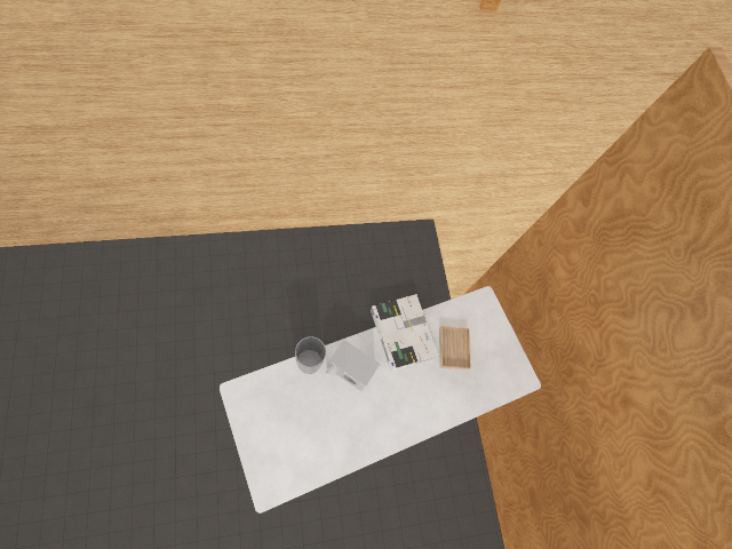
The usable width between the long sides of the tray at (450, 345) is 0.05 meters.
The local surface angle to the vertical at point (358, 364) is 90 degrees.
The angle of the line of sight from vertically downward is 23 degrees.
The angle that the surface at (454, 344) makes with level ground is 0 degrees.
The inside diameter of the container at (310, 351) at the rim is 0.05 meters.
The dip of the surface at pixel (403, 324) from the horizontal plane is 0 degrees.
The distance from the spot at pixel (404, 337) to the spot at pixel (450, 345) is 0.10 meters.
